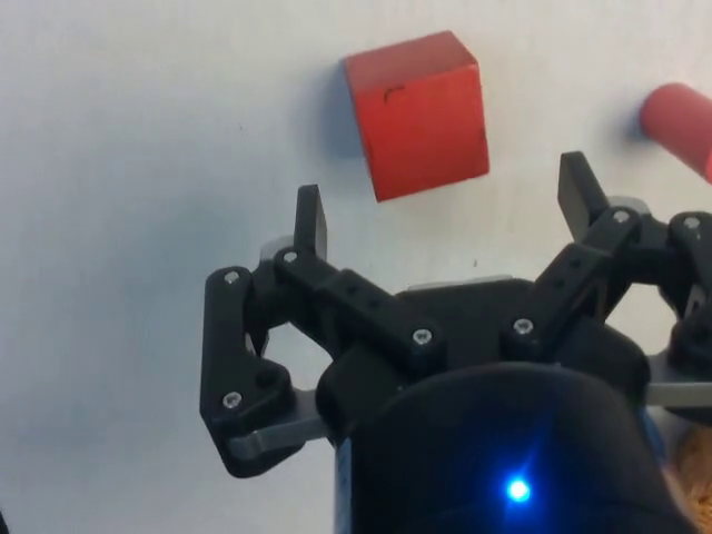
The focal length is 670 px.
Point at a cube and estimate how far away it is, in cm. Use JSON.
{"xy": [417, 114], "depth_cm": 26.5}
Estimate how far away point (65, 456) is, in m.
0.416
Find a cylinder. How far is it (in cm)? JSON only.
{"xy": [678, 122], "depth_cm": 30.6}
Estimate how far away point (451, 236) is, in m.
0.359
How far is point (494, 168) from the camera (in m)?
0.340
